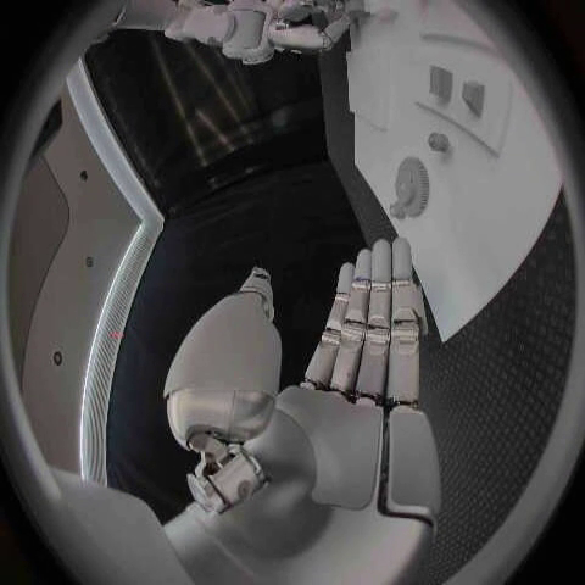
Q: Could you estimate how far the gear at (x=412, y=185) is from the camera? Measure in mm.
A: About 153 millimetres
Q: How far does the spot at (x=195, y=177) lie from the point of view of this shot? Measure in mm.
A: About 1324 millimetres
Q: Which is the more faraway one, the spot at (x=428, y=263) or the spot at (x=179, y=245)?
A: The spot at (x=179, y=245)
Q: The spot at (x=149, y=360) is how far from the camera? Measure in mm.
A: About 669 millimetres
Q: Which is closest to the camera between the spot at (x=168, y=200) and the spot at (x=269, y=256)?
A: The spot at (x=269, y=256)
